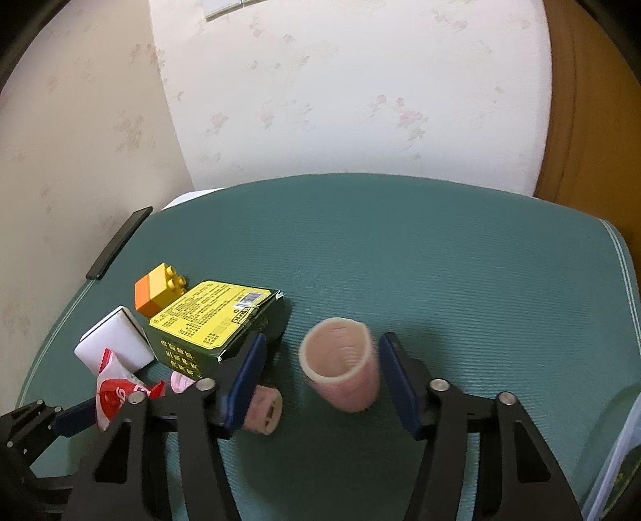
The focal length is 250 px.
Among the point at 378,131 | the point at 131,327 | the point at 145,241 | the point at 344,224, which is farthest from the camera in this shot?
the point at 378,131

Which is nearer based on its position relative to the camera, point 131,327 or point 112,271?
point 131,327

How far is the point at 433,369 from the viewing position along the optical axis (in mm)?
129

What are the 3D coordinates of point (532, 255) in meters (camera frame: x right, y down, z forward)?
(0.178, -0.014, 0.152)

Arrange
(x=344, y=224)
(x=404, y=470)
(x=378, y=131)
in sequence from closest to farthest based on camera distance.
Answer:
(x=404, y=470) → (x=344, y=224) → (x=378, y=131)

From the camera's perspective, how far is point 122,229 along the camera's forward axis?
1.107 feet

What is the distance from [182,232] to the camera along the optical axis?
256 mm

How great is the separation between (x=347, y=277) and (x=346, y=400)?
0.322 ft

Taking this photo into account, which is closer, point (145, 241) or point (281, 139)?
point (145, 241)

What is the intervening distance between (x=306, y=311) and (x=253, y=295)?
4.1 cm

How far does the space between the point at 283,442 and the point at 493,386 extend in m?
0.13

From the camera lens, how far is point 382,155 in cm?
43.1

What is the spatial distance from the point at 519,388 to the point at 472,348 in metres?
0.05

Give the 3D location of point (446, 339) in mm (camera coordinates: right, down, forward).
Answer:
(80, 43, 139)

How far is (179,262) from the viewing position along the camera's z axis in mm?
226

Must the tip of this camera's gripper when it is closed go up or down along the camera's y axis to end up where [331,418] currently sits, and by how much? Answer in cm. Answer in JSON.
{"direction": "down", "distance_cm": 4.5}

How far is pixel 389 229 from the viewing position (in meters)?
0.19

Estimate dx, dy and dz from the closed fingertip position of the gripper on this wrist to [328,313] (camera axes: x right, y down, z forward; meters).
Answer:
(0.004, -0.009, 0.037)

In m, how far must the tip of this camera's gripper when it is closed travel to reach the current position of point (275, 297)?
0.04

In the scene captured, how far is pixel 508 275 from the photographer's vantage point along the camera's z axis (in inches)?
5.94

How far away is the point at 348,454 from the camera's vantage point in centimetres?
10.4

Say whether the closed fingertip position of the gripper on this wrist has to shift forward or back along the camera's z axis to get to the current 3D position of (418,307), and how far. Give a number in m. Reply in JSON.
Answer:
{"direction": "forward", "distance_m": 0.027}

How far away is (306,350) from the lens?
8.4 cm

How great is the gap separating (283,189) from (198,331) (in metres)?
0.18

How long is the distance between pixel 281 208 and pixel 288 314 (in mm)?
110

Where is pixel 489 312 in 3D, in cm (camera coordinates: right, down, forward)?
(11.6, 2.8, 14.1)

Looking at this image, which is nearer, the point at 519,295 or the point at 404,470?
the point at 404,470
